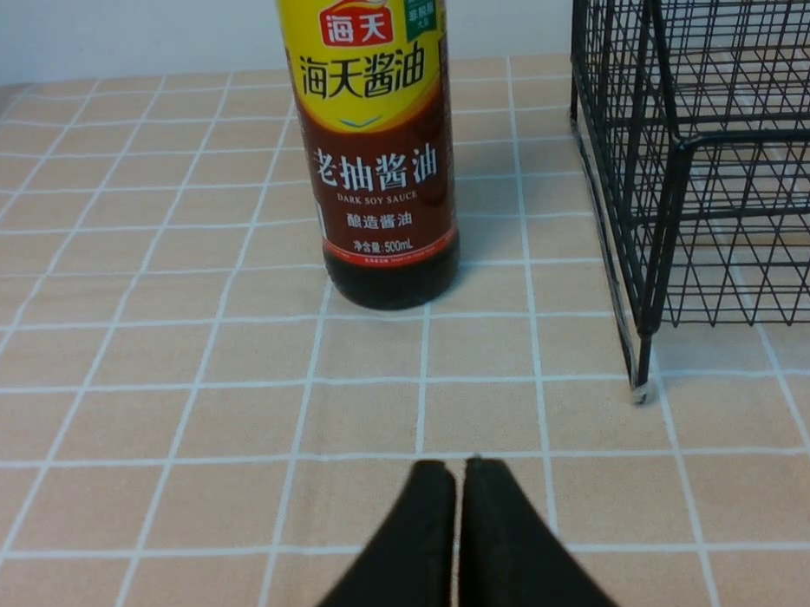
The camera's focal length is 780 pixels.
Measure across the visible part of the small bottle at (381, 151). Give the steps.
Physical size ~ 6.0 cm
Edges: (308, 156), (452, 148)
Size in the image = sqrt((452 - 308)**2 + (156 - 148)**2) = 144 px
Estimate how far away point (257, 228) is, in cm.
42.0
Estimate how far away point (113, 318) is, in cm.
37.0
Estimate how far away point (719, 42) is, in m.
0.552
